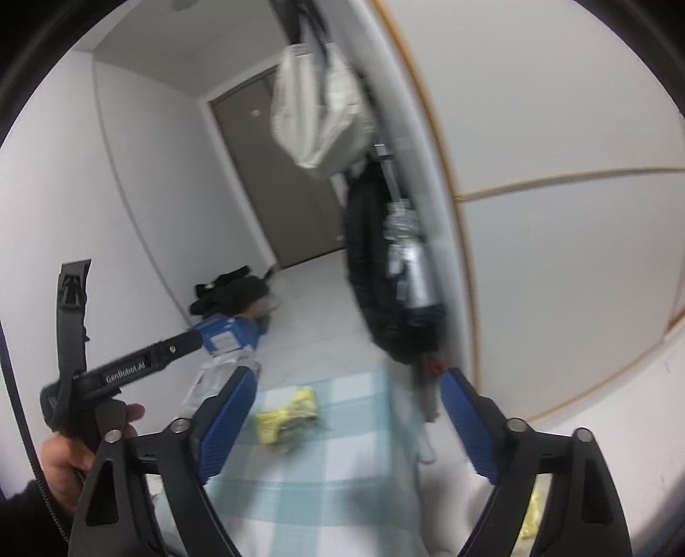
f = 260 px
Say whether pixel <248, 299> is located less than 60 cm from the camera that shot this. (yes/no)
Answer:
No
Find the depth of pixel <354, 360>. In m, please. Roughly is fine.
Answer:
1.10 m
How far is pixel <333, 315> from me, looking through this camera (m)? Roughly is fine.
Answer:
1.48 m
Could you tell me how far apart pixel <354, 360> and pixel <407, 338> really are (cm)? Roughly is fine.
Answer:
61 cm
